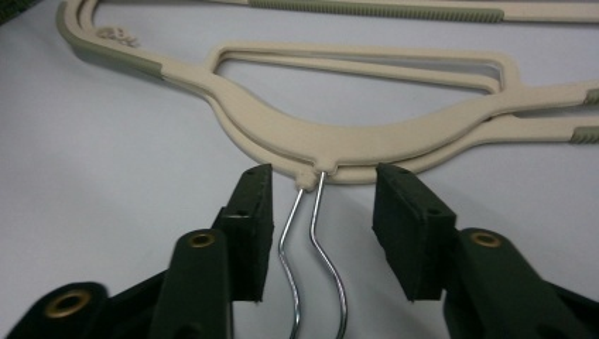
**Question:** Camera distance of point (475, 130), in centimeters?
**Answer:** 13 centimeters.

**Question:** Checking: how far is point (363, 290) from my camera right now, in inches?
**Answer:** 4 inches.

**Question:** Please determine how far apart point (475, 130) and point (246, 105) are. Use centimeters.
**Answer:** 10 centimeters.

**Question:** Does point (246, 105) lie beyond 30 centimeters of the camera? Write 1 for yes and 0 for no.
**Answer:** 0

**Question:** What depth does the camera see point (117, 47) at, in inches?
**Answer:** 7 inches.

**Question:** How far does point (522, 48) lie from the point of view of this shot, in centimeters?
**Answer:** 15 centimeters.

